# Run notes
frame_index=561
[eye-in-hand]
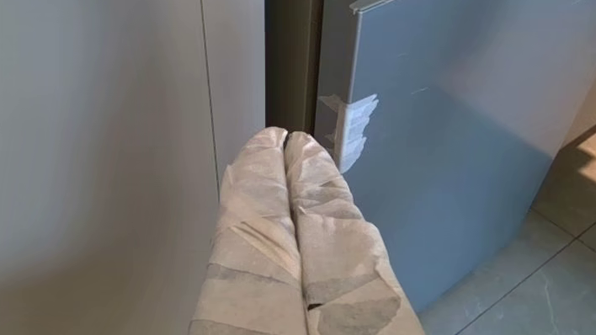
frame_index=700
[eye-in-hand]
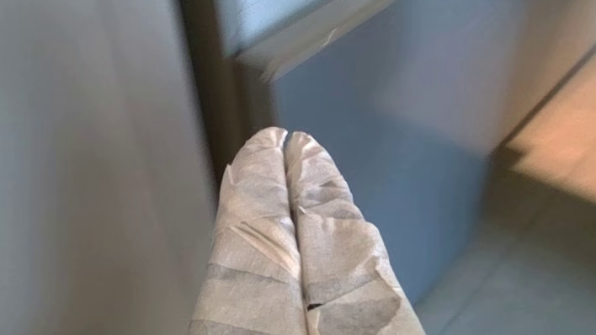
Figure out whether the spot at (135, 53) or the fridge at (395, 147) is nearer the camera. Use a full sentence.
Looking at the fridge at (395, 147) and the spot at (135, 53), the camera sits closer to the spot at (135, 53).
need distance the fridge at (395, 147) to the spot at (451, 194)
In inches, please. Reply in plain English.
Straight-line distance, the fridge at (395, 147) to the spot at (451, 194): 12.5 inches.
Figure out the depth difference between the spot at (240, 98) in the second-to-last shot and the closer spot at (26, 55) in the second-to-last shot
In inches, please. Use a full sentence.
The additional distance from the camera to the spot at (240, 98) in the second-to-last shot, beyond the spot at (26, 55) in the second-to-last shot, is 7.0 inches.
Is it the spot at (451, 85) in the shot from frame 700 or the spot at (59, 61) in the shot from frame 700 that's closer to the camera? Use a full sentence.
Checking the spot at (451, 85) in the shot from frame 700 against the spot at (59, 61) in the shot from frame 700, the one with less depth is the spot at (59, 61) in the shot from frame 700.
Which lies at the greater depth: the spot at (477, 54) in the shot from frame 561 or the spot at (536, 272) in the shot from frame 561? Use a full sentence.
Of the pair the spot at (477, 54) in the shot from frame 561 and the spot at (536, 272) in the shot from frame 561, the one farther out is the spot at (536, 272) in the shot from frame 561.
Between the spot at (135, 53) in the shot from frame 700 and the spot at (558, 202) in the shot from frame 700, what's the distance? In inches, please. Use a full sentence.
The spot at (135, 53) in the shot from frame 700 and the spot at (558, 202) in the shot from frame 700 sit about 48.4 inches from each other.
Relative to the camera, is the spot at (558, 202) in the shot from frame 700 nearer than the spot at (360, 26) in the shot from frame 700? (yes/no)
no
